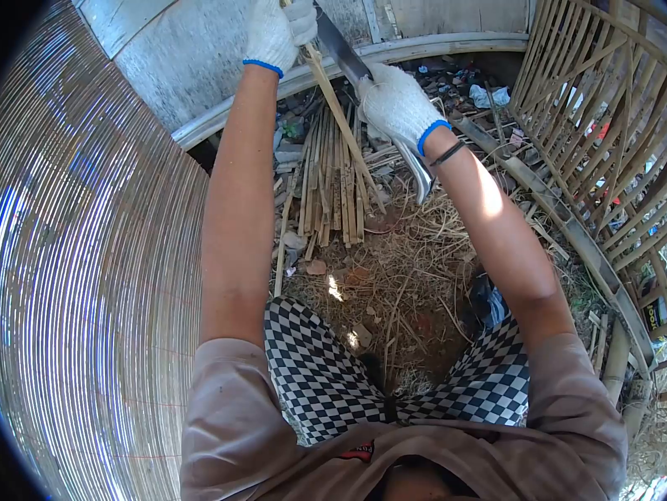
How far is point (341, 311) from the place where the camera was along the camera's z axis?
33.15 inches

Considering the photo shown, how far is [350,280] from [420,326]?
0.289 meters

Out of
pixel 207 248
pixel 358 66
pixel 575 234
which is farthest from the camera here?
pixel 575 234

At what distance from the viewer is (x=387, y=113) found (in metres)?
0.245

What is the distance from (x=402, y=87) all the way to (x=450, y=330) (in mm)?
701

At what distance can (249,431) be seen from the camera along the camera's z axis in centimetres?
17.4

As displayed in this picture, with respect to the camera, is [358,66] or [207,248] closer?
[207,248]

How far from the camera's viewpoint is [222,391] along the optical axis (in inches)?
7.55

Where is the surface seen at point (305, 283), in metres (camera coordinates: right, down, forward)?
(-0.101, 0.121, 0.932)

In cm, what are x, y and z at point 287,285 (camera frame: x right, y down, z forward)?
(-17.4, 13.0, 95.5)

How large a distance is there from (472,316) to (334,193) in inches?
27.57

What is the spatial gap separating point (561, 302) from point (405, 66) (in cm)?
209.5

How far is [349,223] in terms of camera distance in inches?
37.28

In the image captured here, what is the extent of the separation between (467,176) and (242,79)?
0.273 meters

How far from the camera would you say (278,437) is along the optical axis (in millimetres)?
194

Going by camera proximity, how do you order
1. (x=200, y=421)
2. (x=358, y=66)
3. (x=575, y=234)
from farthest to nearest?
(x=575, y=234)
(x=358, y=66)
(x=200, y=421)

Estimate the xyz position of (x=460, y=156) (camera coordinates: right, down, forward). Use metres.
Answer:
(0.132, -0.099, 0.233)

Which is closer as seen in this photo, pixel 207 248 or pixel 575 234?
pixel 207 248

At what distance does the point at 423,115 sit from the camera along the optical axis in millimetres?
231

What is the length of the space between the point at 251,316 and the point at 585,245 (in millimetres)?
1021

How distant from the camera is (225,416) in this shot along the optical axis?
0.575ft

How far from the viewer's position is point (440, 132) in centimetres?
23.6

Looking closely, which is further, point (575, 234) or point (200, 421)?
point (575, 234)
